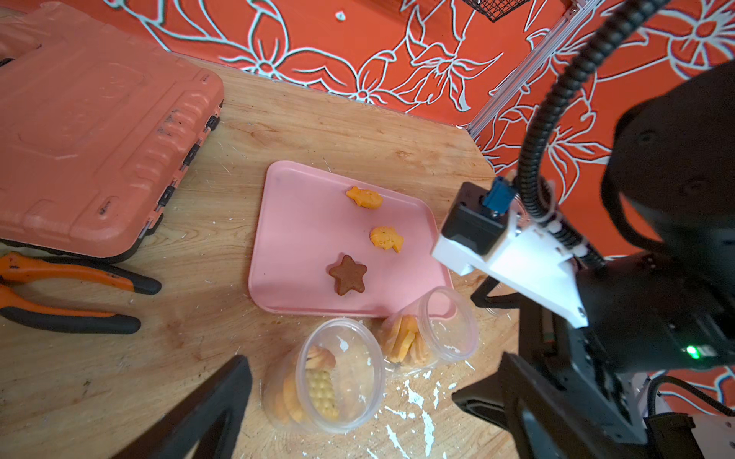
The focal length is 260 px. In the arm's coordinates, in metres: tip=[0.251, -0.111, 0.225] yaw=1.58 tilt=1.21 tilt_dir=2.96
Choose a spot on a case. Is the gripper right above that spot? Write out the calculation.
Case: at (111, 110)
Where the gripper would land: (299, 403)
Offset right in the image ≈ -0.226 m
Offset up in the image ≈ 0.227 m
Image right, in the arm's axes = (cos(yaw), sin(yaw)) = (cos(1.58), sin(1.58)) = (-0.009, 1.000)
Image up, in the arm's axes = (-sin(yaw), cos(yaw)) = (-1.000, -0.009)
Move = offset right · image right + offset up · image up = -0.226 · (-0.009, 1.000) + 0.227 · (-1.000, -0.009) = (-0.225, -0.228) m
Goal = tip + move = (0.251, -0.111) + (-0.225, -0.228) = (0.026, -0.339) m
Length of the move = √((-0.225)² + (-0.228)²) = 0.320 m
Lined up (within 0.02 m)? 0.320 ≥ 0.02, so no
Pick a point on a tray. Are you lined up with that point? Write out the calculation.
Tray: at (315, 227)
Where the gripper would land: (299, 403)
Offset right in the image ≈ 0.010 m
Offset up in the image ≈ 0.213 m
Image right, in the arm's axes = (cos(yaw), sin(yaw)) = (cos(1.58), sin(1.58)) = (-0.009, 1.000)
Image up, in the arm's axes = (-sin(yaw), cos(yaw)) = (-1.000, -0.009)
Move = offset right · image right + offset up · image up = 0.010 · (-0.009, 1.000) + 0.213 · (-1.000, -0.009) = (-0.213, 0.008) m
Goal = tip + move = (0.251, -0.111) + (-0.213, 0.008) = (0.038, -0.103) m
Length of the move = √((-0.213)² + 0.008²) = 0.213 m
Lined up (within 0.02 m)? 0.213 ≥ 0.02, so no
